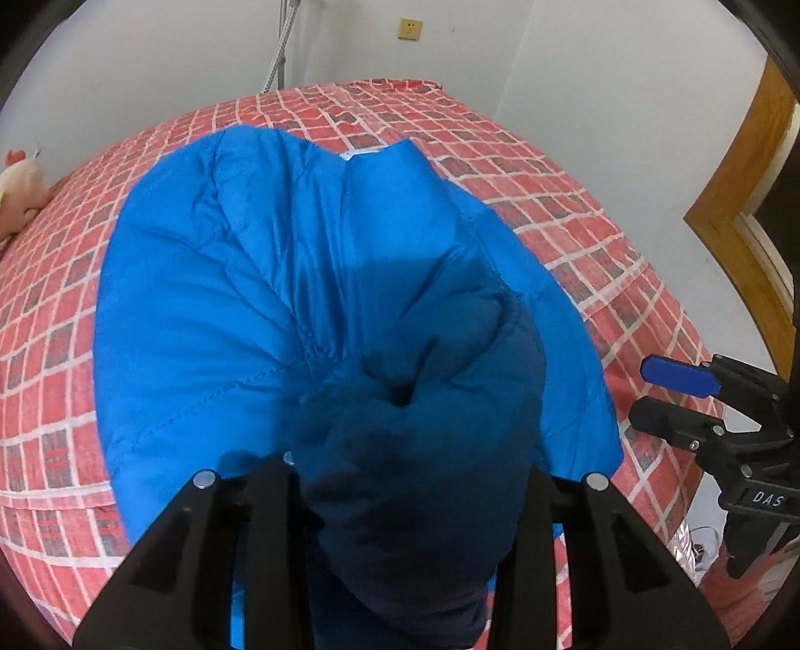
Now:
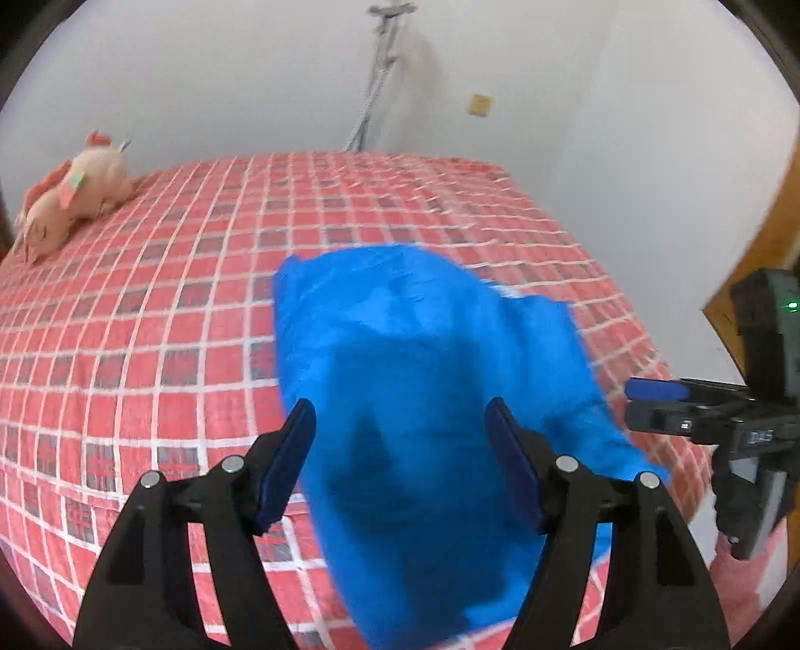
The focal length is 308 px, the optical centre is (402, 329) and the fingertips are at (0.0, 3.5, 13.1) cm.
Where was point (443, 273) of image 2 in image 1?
[269, 144]
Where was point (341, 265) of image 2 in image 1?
[163, 175]
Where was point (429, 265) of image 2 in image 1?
[253, 138]
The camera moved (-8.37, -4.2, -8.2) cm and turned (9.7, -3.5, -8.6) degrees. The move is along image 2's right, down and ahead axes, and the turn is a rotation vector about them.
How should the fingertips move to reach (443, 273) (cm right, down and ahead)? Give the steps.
Match in image 1: (269, 144)
Lens distortion: too large to triangulate
Estimated depth ~ 22.9 cm
Right of the camera = (x - centre x) * depth / focal length = (443 - 402) * 22.9 / 308 = 3.0 cm
Down from the camera = (y - centre y) * depth / focal length = (273 - 329) * 22.9 / 308 = -4.2 cm
Offset = (right, down, depth) - fingertips = (3.0, -4.2, 22.9) - (0.0, 3.5, 13.1) = (3.0, -7.7, 9.8) cm
Is that point where the fingertips would close? no
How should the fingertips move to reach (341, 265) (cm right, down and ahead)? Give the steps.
Match in image 1: (163, 175)
Lens distortion: too large to triangulate
Estimated depth ~ 23.3 cm
Right of the camera ~ -4.7 cm
Down from the camera ~ -5.0 cm
Offset = (right, down, depth) - fingertips = (-4.7, -5.0, 23.3) - (0.0, 3.5, 13.1) = (-4.7, -8.5, 10.2) cm
Is that point where the fingertips would close? no
